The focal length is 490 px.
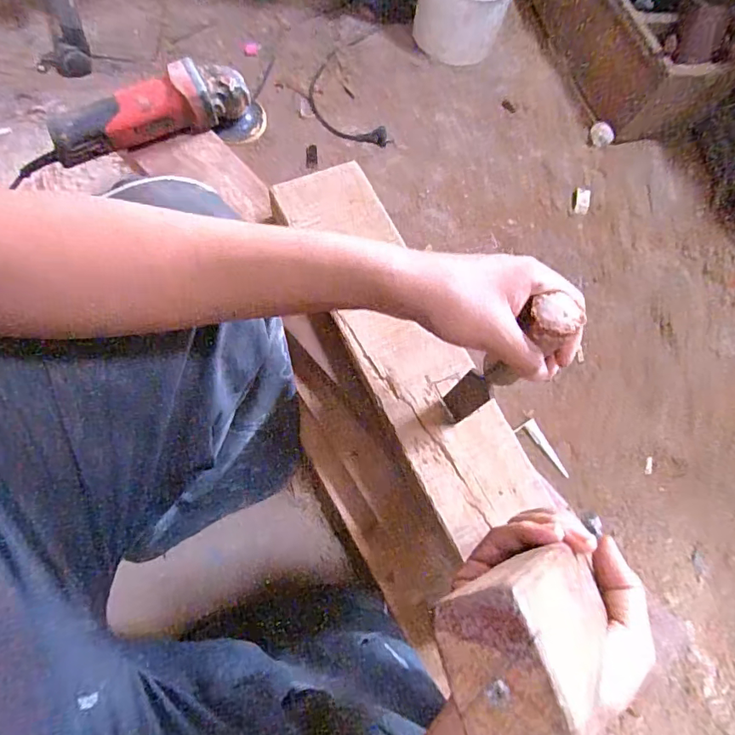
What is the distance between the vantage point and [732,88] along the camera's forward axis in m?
0.857

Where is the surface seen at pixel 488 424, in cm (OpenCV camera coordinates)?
(13.4, 6.2, 53.9)

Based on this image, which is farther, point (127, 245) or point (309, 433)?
point (309, 433)

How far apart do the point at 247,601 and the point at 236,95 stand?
688 mm

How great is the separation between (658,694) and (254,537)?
600mm

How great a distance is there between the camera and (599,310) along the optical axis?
0.838 meters

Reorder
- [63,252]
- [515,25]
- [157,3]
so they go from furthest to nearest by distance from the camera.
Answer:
[157,3], [515,25], [63,252]

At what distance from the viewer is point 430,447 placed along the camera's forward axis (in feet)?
1.718

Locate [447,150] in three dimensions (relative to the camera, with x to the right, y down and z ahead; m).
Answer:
(0.152, -0.413, 0.931)

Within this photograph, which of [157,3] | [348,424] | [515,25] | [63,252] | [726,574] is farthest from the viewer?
[157,3]

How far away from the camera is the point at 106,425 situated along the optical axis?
35.1 cm

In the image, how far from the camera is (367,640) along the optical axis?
1.606ft

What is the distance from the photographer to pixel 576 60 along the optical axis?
925 millimetres

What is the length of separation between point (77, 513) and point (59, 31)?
1.039 meters

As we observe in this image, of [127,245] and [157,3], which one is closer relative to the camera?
[127,245]

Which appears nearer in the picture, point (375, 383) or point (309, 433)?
point (375, 383)

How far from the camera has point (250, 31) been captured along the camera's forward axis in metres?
1.001

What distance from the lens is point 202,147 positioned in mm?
686

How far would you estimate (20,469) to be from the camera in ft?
1.086

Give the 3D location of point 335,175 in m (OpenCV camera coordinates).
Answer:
(-0.041, -0.247, 0.629)

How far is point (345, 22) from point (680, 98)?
665 millimetres

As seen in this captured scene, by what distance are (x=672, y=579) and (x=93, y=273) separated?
0.836m

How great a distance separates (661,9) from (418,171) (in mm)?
497
